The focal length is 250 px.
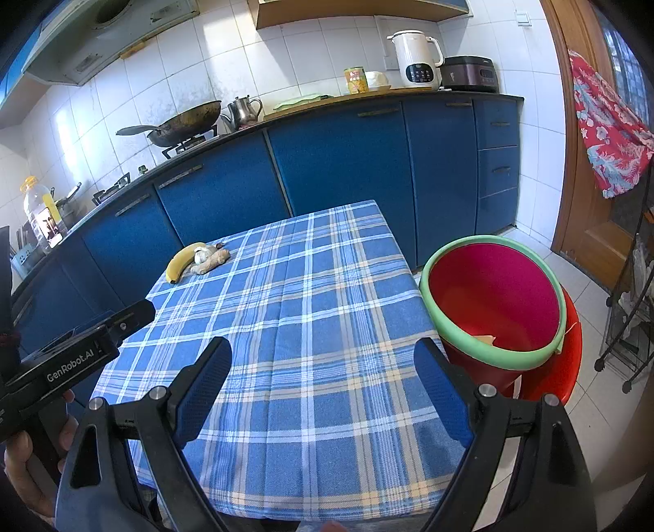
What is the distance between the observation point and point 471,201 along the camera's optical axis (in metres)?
0.992

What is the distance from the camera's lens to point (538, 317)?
0.312m

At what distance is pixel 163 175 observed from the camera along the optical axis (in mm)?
604

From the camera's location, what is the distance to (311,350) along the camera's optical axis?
10.77 inches

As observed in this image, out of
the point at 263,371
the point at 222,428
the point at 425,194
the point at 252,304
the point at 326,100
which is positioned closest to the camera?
the point at 222,428

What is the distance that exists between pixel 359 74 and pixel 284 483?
1.063m

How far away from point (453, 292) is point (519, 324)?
158 millimetres

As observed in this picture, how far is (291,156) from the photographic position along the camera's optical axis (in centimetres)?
70.1

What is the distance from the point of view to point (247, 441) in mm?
195

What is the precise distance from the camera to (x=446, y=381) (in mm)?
80

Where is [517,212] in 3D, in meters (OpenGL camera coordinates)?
(1.133, 0.346, -1.134)

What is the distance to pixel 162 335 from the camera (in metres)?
0.353

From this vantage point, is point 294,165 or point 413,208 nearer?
point 294,165

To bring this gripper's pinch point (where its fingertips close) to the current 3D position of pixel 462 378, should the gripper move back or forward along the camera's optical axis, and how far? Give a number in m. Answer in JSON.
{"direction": "back", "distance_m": 0.051}

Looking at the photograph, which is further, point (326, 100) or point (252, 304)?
point (326, 100)

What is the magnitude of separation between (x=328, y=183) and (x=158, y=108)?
953mm

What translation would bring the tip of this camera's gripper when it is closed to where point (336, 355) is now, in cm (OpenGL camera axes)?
(1.1, -5.4, -13.0)

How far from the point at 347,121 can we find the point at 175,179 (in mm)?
556

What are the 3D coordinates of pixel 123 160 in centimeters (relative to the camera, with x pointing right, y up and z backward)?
(-103.5, 56.6, -87.7)

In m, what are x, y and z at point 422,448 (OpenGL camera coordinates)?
(0.080, -0.146, -0.158)

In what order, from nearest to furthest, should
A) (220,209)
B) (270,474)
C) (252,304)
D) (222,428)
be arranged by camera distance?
(270,474), (222,428), (252,304), (220,209)

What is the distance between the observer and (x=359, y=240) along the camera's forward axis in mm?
430

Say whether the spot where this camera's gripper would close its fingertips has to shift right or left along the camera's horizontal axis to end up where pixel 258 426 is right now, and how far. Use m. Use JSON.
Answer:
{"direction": "left", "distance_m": 0.067}

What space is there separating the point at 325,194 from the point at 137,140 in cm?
101.7

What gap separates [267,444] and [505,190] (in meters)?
1.430

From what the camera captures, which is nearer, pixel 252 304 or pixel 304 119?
pixel 252 304

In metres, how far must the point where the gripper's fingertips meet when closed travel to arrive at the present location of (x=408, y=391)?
0.131
